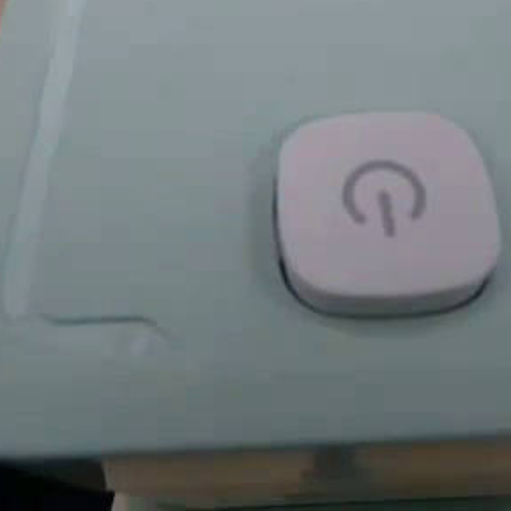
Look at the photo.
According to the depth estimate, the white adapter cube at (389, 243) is 5 centimetres from the camera.
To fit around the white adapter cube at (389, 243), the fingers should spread 2 centimetres.
